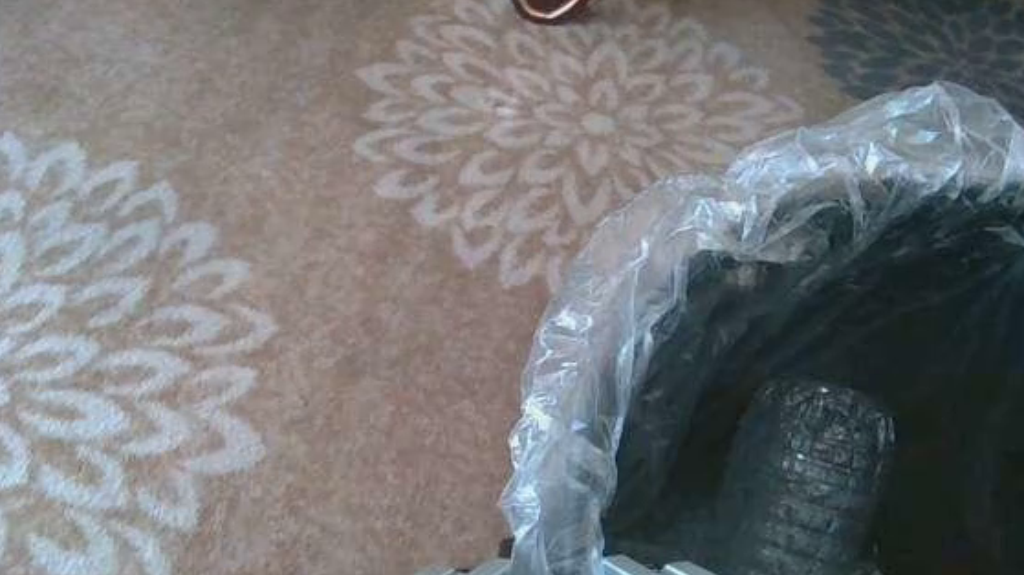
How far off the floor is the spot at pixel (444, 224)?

It's 0 millimeters up.

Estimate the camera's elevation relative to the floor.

It's 465 millimeters up.

